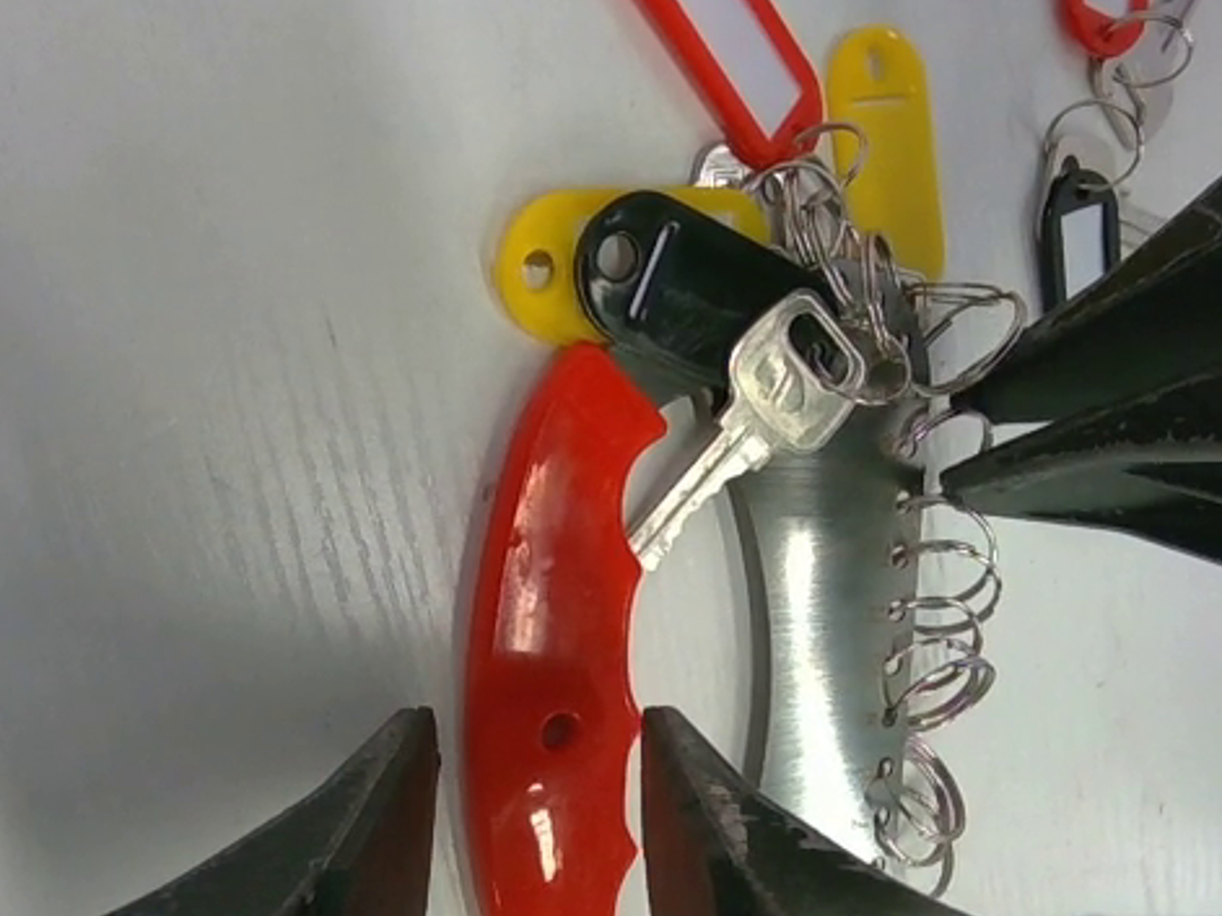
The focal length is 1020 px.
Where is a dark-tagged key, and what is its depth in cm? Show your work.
Pixel: (673, 286)
Endpoints: (660, 360), (726, 228)
Size in pixels = sqrt((726 - 660)**2 + (360 - 228)**2) = 148 px
Physical size ~ 2.2 cm
Depth = focal length * physical size / size in pixels = 1020 * 2.2 / 148 = 15.2 cm
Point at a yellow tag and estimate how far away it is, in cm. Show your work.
Pixel: (875, 81)
Endpoints: (870, 26), (894, 253)
Size in pixels = sqrt((894 - 870)**2 + (253 - 26)**2) = 228 px
Physical size ~ 3.8 cm
Depth = focal length * physical size / size in pixels = 1020 * 3.8 / 228 = 17.0 cm
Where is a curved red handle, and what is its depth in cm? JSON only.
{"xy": [551, 717], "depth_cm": 15.6}
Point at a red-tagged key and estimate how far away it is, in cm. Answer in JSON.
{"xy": [719, 27], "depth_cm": 16.0}
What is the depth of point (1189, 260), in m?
0.135
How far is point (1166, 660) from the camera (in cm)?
24.3
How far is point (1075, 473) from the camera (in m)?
0.154
